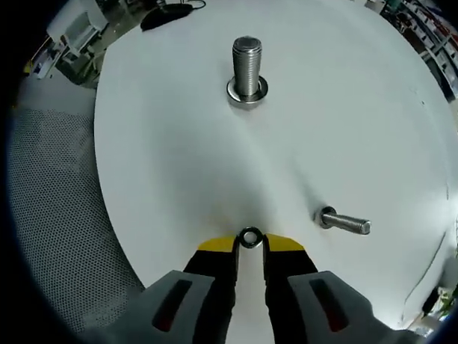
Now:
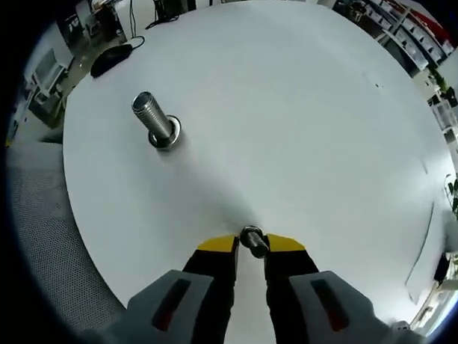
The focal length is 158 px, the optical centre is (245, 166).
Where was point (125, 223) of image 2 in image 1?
[171, 183]
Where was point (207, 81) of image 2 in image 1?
[287, 54]
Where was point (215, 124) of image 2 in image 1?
[298, 96]
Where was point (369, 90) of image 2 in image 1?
[417, 107]
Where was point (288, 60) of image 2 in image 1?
[357, 58]
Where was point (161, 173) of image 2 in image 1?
[234, 131]
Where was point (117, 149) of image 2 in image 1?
[175, 97]
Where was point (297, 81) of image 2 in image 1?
[366, 80]
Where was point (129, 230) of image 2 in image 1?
[175, 192]
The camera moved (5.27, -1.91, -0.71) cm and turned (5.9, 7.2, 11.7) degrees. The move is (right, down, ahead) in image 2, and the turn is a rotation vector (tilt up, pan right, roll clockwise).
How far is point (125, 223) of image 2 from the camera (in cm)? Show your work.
Match in image 1: (171, 183)
Lens distortion: too large to triangulate
Depth ≈ 12.5 cm
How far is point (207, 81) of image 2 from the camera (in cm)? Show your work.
Match in image 1: (287, 54)
Lens distortion: too large to triangulate
Depth ≈ 17.9 cm
